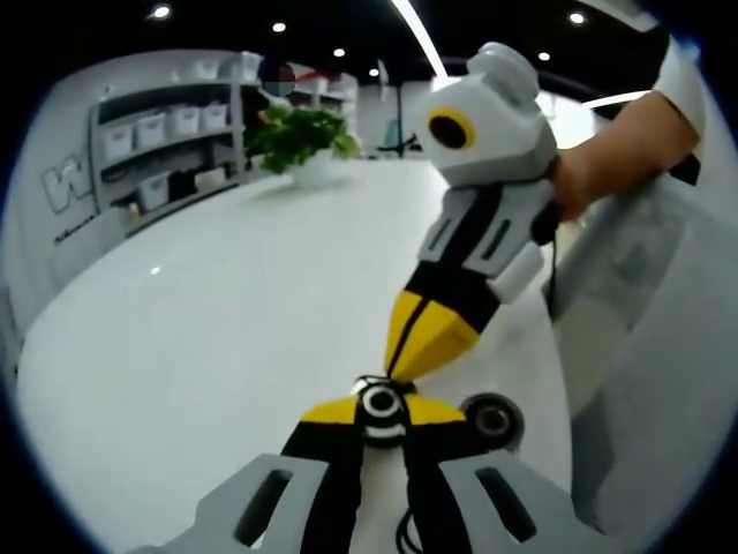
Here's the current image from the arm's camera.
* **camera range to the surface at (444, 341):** 0.110 metres.
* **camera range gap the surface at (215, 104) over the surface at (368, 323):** 1.394 metres.
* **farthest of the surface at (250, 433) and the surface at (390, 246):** The surface at (390, 246).
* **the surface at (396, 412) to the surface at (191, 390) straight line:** 0.155 metres.
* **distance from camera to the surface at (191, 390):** 0.137 metres.
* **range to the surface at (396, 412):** 0.111 metres.
